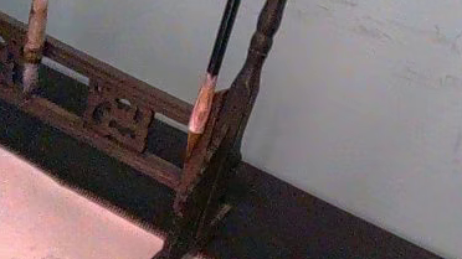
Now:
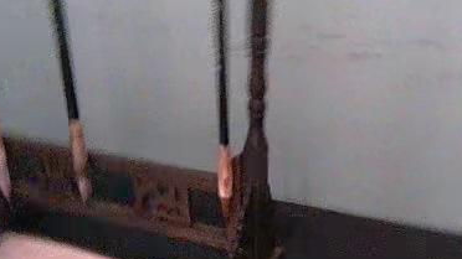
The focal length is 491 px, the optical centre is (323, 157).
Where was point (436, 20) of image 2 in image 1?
[458, 19]
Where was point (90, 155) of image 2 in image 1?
[46, 42]
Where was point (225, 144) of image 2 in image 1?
[213, 74]
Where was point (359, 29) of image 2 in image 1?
[377, 3]
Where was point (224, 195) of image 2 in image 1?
[194, 129]
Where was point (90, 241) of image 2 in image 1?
[15, 139]
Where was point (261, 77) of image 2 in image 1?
[278, 11]
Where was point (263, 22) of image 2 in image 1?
out of view
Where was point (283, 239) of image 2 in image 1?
[234, 198]
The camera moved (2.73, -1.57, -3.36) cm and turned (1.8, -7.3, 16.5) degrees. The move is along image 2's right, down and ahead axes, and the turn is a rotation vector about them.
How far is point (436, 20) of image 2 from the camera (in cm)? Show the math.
Match in image 1: (458, 19)
Lens distortion: small
Corrected for the turn = (458, 19) rotated by (-1.8, 7.3, -16.5) degrees = (481, -12)
Parallax in x = 481 − 436 = 45 px
Pixels from centre = 481 − 323 = 158 px
Depth = (focal length × move right − pixels from centre × move ahead) / parallax = (491 × 2.73 − 158 × (-3.36)) / 45 = (1340.43 − (-530.88)) / 45 = 1871.31 / 45 = 41.6 cm
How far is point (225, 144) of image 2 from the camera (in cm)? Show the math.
Match in image 1: (213, 74)
Lens distortion: small
Corrected for the turn = (213, 74) rotated by (-1.8, 7.3, -16.5) degrees = (260, 116)
Parallax in x = 260 − 225 = 35 px
Pixels from centre = 260 − 323 = -63 px
Depth = (focal length × move right − pixels from centre × move ahead) / parallax = (491 × 2.73 − (-63) × (-3.36)) / 35 = (1340.43 − 211.68) / 35 = 1128.75 / 35 = 32.2 cm
